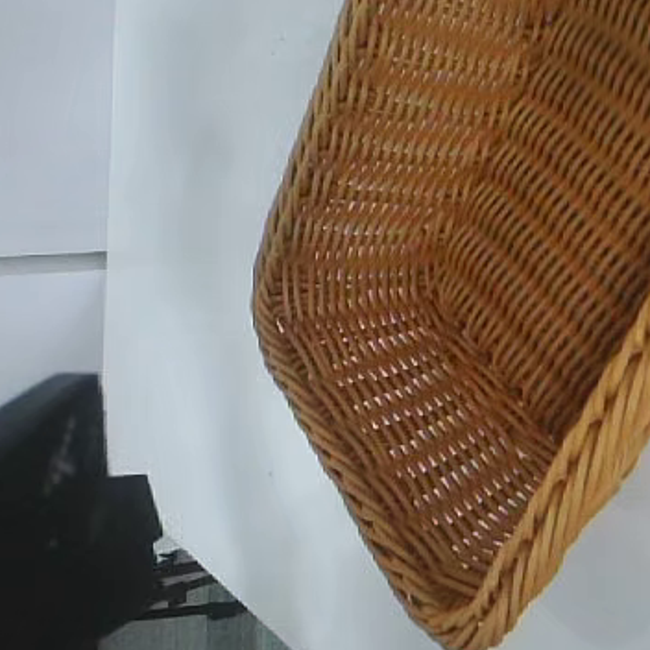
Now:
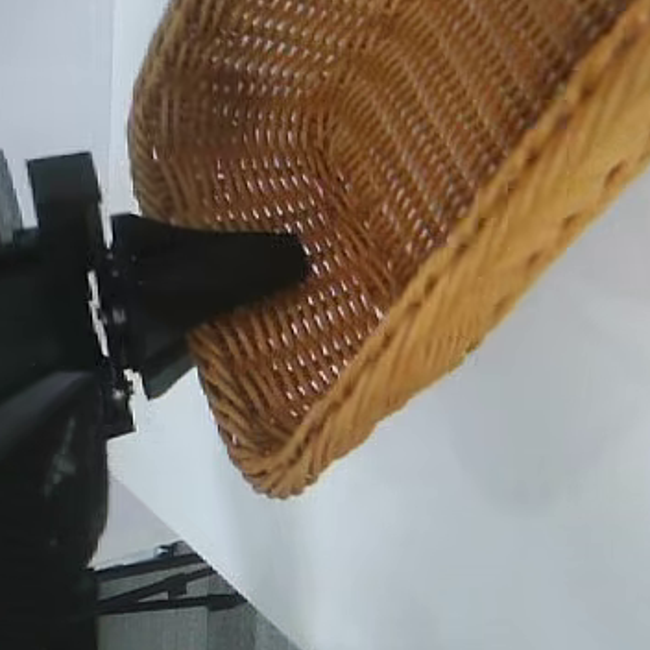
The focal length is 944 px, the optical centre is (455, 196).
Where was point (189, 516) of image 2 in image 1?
[188, 524]
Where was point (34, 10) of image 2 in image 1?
[34, 18]
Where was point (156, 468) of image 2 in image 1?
[155, 476]
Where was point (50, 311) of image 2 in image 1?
moved
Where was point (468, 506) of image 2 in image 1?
hidden
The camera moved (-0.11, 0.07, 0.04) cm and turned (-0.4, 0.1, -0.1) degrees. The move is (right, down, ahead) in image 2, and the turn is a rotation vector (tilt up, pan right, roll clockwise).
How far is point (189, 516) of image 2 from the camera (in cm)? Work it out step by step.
In image 1: (188, 524)
Lens distortion: small
Corrected for the turn = (188, 524) rotated by (0.4, -0.1, 0.1) degrees = (186, 516)
Parallax in x = 186 − 189 = -3 px, too small to triangulate
Estimated depth ≈ 65.8 cm
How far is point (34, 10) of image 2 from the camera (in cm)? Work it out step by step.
In image 1: (34, 18)
Lens distortion: small
Corrected for the turn = (34, 18) rotated by (0.4, -0.1, 0.1) degrees = (32, 10)
Parallax in x = 32 − 34 = -2 px, too small to triangulate
Estimated depth ≈ 74.8 cm
